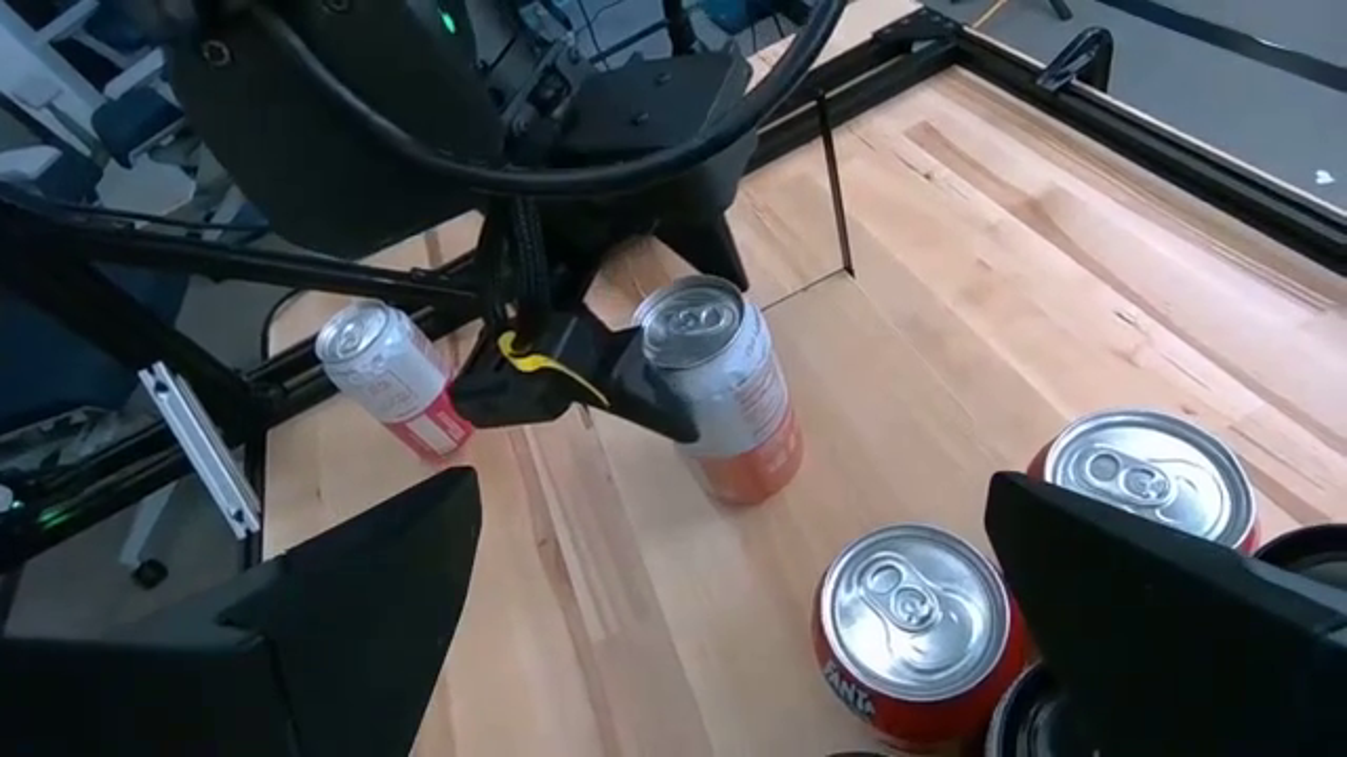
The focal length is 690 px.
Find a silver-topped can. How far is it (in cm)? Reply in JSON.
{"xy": [386, 366], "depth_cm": 45.4}
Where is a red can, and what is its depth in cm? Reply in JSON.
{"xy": [1133, 459], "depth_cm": 21.2}
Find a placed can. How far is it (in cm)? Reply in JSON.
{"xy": [704, 326], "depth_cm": 30.3}
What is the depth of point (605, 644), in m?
0.40
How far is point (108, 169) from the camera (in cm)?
258.7
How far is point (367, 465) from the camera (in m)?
0.56
